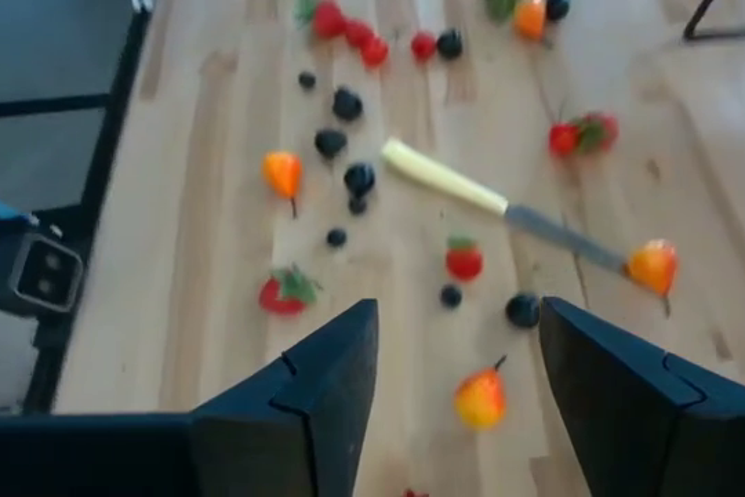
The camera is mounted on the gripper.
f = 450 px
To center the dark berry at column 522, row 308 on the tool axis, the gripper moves 5.2 cm right and 8.5 cm down.
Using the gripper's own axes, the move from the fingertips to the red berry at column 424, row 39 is 1.3 cm left, 9.0 cm up and 35.9 cm forward.
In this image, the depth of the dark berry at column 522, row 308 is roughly 29.3 cm.
